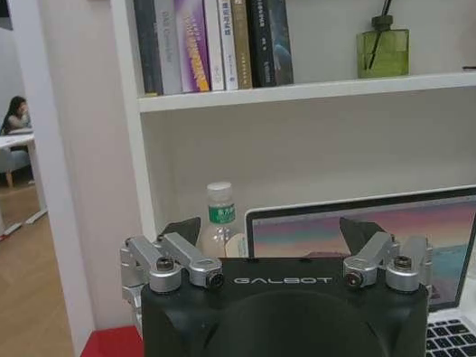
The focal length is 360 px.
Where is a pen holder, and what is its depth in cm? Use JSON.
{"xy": [381, 47], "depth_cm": 68.7}
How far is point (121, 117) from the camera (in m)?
0.693
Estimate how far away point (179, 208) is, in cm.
73.7
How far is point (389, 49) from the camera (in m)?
0.688
